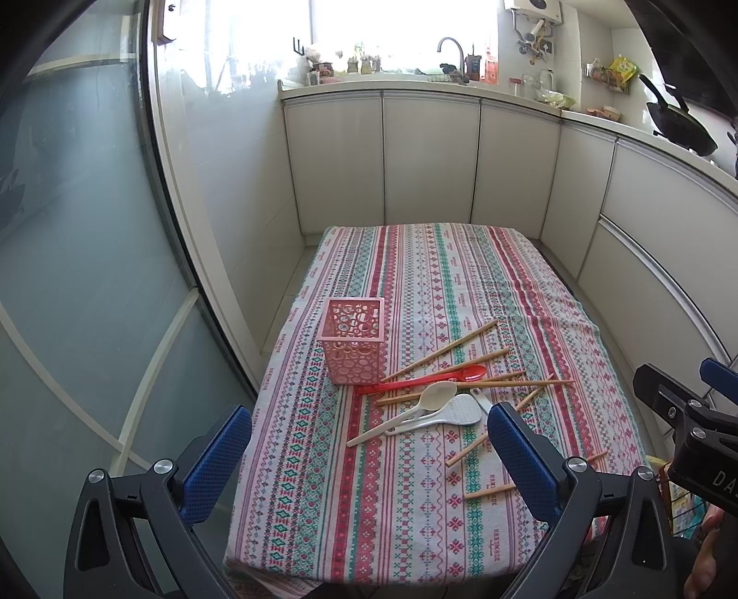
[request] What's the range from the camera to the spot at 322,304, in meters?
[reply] 0.535 m.
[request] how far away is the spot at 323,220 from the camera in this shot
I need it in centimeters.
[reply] 125.2 cm.
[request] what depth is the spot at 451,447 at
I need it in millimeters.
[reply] 324 mm.
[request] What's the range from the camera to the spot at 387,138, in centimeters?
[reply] 97.6 cm.
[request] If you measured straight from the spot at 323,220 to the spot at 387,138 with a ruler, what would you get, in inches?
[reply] 19.1 in.
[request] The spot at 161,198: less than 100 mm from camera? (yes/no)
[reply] No.
